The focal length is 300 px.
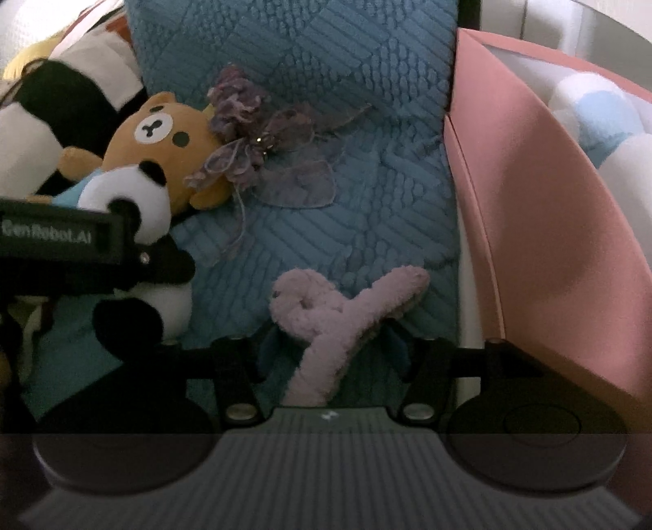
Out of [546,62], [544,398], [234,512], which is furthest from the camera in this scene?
[546,62]

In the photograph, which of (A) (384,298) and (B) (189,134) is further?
(B) (189,134)

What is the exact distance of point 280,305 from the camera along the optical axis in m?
0.12

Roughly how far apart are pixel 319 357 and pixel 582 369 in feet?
0.31

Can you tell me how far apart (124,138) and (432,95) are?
27.0cm

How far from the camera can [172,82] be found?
27.7 cm

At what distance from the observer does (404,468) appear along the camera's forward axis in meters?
0.04

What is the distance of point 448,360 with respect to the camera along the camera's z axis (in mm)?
81

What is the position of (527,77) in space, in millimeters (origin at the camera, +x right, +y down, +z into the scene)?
(171, -166, 183)

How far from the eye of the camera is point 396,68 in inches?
9.40

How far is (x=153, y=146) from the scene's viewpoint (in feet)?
0.60

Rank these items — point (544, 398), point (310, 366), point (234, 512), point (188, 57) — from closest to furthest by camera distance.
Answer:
point (234, 512) → point (544, 398) → point (310, 366) → point (188, 57)

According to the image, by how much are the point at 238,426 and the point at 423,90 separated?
29.3 cm

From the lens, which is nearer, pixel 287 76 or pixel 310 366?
pixel 310 366

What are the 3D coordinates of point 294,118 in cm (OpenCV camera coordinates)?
(-3.7, -14.4, 26.5)

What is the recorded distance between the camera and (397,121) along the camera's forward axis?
27.7 cm

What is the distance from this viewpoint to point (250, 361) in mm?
93

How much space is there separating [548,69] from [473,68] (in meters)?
0.10

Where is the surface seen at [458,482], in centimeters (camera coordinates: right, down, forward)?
(2.1, 3.6, 3.8)

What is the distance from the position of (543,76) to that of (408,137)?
6.05 inches

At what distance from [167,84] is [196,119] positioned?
15.9cm

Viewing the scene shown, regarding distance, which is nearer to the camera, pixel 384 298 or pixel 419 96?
pixel 384 298

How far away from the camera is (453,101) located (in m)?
0.23
